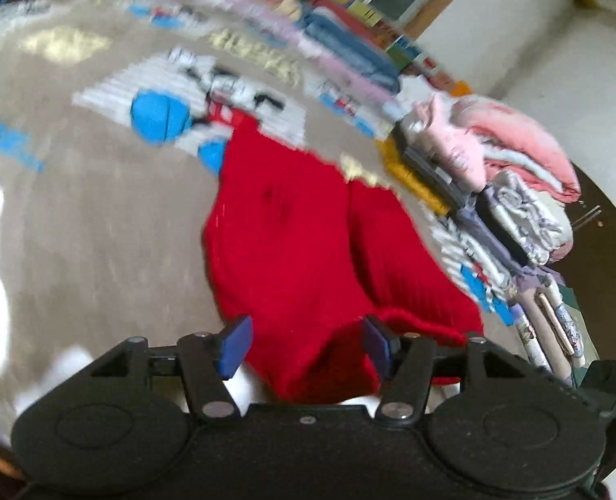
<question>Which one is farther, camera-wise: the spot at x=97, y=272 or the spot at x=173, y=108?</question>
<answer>spot at x=173, y=108</answer>
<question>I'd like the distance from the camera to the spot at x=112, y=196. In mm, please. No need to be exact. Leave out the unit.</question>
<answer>196</answer>
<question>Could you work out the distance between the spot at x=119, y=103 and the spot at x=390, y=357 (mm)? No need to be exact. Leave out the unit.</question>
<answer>352</answer>
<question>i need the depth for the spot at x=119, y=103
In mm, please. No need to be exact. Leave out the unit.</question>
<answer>260</answer>
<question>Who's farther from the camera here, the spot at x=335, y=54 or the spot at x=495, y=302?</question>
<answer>spot at x=335, y=54</answer>
